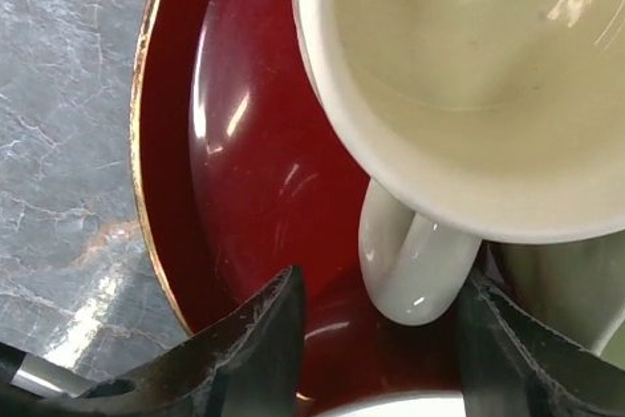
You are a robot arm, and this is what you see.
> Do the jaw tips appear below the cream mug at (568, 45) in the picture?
yes
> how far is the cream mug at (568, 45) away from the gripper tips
7.3 cm
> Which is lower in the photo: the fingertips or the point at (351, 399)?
the point at (351, 399)
